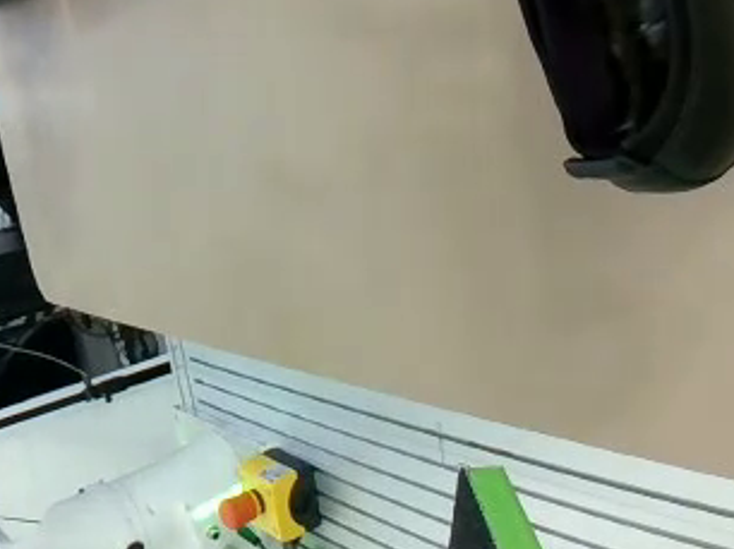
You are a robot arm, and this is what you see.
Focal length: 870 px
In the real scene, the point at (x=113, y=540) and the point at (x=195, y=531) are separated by 102 millimetres, point to point.
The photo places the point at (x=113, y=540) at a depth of 952 millimetres.
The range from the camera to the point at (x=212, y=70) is 625 millimetres.
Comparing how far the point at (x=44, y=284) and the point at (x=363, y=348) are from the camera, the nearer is the point at (x=363, y=348).
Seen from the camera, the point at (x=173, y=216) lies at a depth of 736 millimetres.
